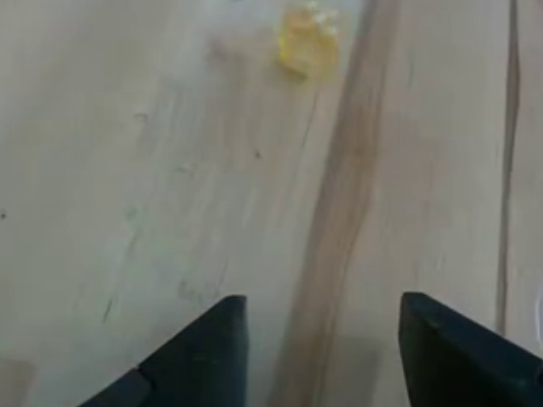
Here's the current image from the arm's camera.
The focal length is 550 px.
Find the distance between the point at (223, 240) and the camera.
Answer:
4.7 inches
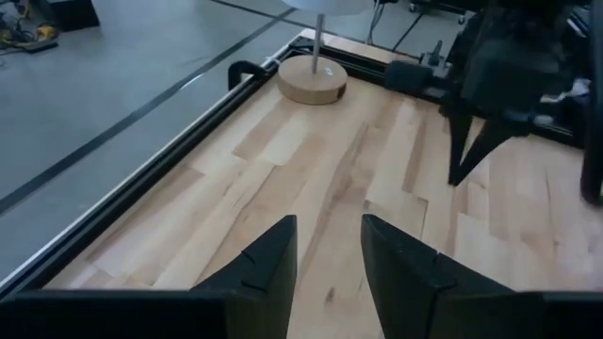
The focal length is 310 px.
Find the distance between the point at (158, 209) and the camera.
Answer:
15.6 inches
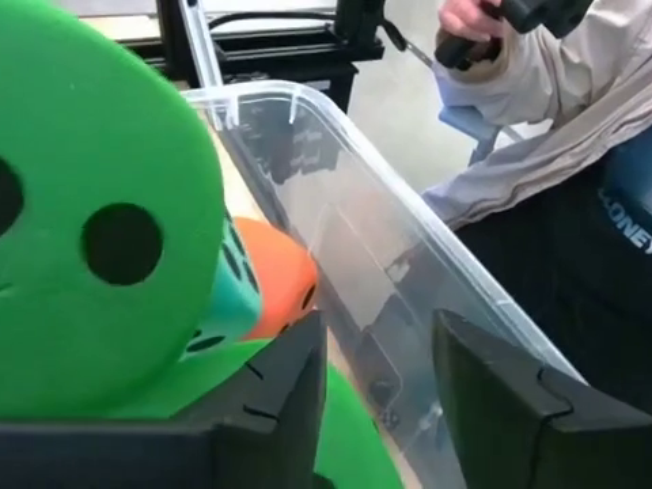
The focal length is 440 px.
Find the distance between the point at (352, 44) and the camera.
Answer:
24.1 inches
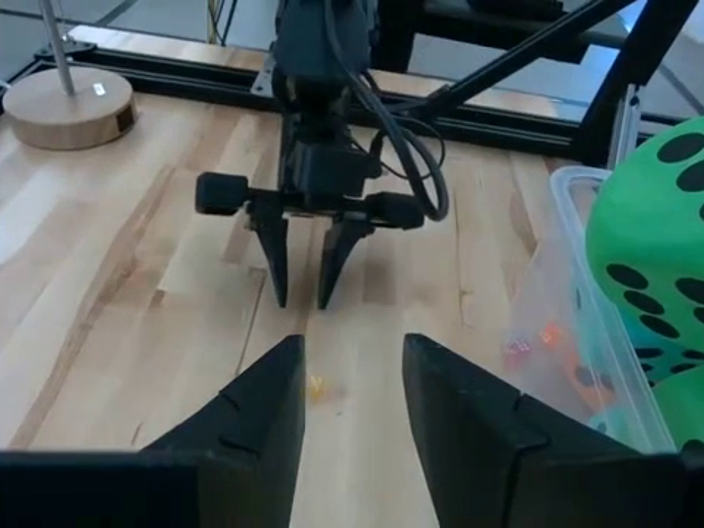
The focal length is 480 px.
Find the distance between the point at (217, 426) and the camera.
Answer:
2.5 inches
